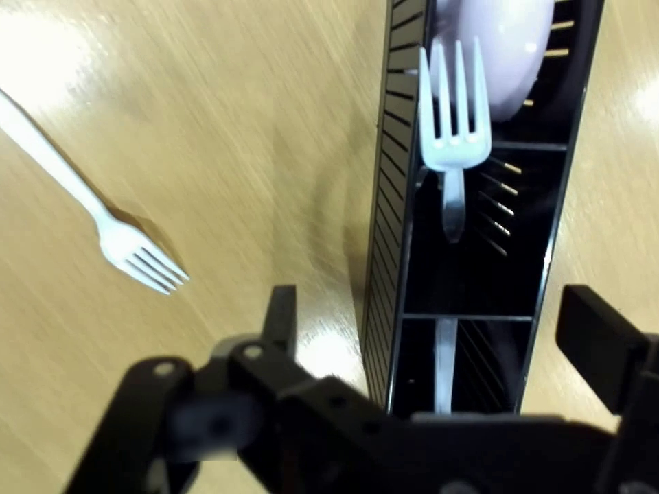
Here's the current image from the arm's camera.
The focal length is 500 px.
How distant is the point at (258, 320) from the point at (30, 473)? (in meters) 0.194 meters
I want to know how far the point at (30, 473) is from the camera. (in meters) 0.345 meters
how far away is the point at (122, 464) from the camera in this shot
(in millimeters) 83 millimeters
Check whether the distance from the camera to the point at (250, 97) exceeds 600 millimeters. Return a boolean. False
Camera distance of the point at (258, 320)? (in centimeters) 32.2 centimeters
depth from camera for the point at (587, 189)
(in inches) 12.3 inches
